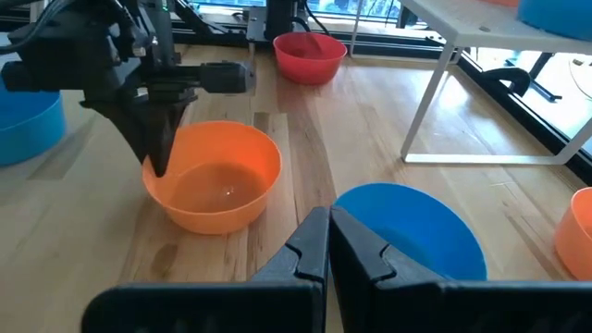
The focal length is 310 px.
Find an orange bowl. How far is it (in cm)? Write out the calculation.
Location: (210, 191)
Edge pixels: (170, 216), (262, 133)
Size in pixels = sqrt((262 - 170)^2 + (216 - 133)^2) = 124 px
Real size: about 11.4 cm
Distance = focal length * real size / size in pixels = 310 * 11.4 / 124 = 28.5 cm
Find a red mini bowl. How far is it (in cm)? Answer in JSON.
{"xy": [311, 52], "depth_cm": 53.6}
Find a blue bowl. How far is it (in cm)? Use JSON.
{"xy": [412, 220], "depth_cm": 27.6}
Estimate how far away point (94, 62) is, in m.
0.18
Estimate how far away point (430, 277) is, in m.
0.06
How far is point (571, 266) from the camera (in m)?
0.27
